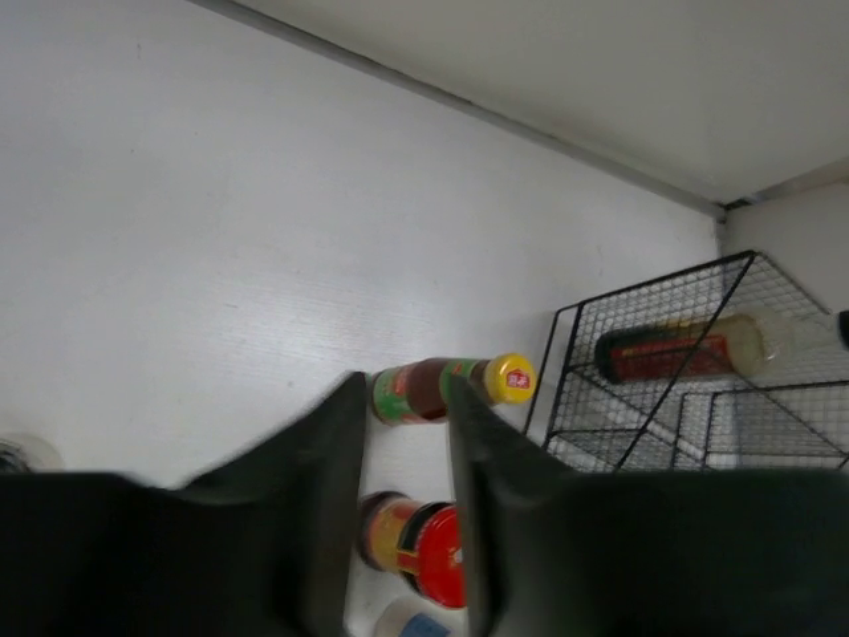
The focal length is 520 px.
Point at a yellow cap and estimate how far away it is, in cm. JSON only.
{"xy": [508, 374], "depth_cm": 32.3}
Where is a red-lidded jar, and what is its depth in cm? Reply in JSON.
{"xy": [407, 536], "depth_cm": 35.3}
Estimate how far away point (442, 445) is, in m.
0.505
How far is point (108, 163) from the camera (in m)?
0.406
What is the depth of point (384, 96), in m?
0.549
